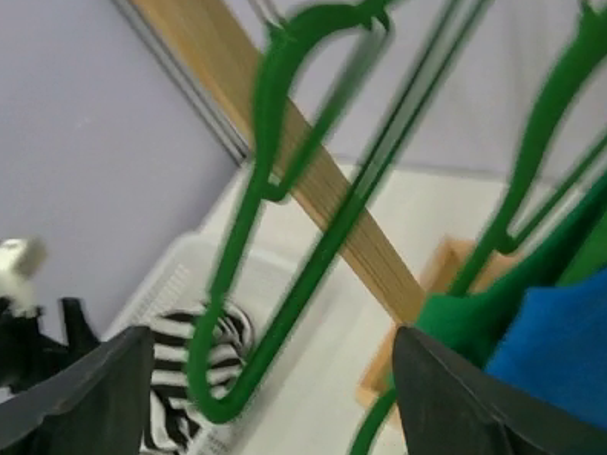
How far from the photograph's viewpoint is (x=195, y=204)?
3.716 ft

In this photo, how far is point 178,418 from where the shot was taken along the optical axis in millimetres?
737

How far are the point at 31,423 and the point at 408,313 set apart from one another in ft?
2.045

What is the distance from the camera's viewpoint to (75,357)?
523 millimetres

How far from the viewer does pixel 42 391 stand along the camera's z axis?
3.78 inches

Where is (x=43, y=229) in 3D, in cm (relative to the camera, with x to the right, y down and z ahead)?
(-40.1, 0.2, 90.8)

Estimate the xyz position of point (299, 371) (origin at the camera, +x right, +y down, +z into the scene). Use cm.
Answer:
(-0.6, 19.4, 80.1)

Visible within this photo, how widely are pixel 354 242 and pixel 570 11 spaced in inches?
11.98

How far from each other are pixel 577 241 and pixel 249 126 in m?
0.245

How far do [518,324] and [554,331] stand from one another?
0.013m

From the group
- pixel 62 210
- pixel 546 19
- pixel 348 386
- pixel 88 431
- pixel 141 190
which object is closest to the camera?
pixel 88 431

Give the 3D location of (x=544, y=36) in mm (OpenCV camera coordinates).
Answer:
(247, -196, 632)

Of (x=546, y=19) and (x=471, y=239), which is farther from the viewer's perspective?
(x=471, y=239)

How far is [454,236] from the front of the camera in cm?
83.4

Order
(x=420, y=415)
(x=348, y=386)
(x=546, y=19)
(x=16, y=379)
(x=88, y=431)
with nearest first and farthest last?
(x=88, y=431)
(x=420, y=415)
(x=16, y=379)
(x=546, y=19)
(x=348, y=386)

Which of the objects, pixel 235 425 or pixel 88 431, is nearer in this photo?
pixel 88 431

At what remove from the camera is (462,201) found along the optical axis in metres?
0.868

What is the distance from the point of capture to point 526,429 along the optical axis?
3.19 inches

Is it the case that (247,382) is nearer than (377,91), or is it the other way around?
(247,382)

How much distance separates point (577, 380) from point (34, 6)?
2.818ft

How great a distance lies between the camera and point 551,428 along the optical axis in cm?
8.2

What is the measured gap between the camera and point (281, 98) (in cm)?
34.9

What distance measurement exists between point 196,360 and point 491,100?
54.4 centimetres
